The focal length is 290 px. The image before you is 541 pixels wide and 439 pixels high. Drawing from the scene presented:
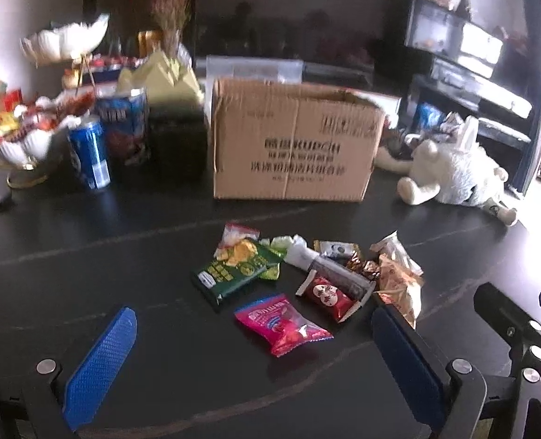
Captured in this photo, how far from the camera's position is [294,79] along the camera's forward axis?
1.803ft

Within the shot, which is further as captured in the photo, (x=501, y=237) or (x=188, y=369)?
(x=501, y=237)

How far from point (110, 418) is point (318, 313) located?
0.713ft

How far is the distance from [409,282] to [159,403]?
262 mm

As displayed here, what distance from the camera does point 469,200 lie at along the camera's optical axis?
0.47 meters

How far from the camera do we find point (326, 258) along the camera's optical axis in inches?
12.42

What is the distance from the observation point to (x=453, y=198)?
0.47 meters

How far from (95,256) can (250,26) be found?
64.11 inches

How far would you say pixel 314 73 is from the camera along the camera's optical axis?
5.343 feet

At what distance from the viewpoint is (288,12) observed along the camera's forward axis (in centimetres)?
136.9

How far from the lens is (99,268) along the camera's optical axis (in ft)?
0.92

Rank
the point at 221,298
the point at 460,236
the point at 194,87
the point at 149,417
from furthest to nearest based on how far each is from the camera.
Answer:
the point at 194,87 → the point at 460,236 → the point at 221,298 → the point at 149,417

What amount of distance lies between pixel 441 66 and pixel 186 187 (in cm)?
157.2

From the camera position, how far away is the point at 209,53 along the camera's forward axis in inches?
58.32

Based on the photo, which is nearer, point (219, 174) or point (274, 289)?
point (274, 289)

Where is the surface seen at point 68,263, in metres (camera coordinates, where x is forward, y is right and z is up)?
(0.278, -0.240, -0.052)

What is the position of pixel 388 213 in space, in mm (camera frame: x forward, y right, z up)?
(431, 189, 9)

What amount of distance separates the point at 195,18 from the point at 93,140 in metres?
1.43

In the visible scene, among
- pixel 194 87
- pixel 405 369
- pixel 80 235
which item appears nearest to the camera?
pixel 405 369

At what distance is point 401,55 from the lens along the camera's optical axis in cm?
144.8

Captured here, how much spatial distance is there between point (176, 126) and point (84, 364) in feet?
1.51

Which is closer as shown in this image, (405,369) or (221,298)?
(405,369)

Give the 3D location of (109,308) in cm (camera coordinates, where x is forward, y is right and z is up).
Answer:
(24.5, -16.0, -8.9)
